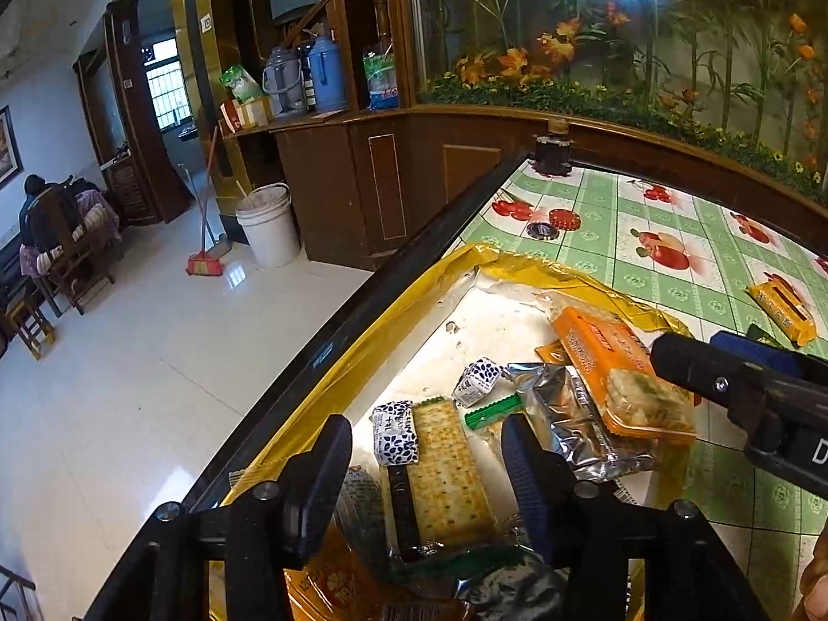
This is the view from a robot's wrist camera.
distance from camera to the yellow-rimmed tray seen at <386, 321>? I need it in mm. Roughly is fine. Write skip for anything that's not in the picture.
209

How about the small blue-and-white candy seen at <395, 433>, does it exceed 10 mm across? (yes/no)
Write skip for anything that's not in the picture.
Yes.

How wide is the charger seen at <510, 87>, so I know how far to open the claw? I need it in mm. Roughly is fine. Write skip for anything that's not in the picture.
skip

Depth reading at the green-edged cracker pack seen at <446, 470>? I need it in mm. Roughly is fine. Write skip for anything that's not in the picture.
152

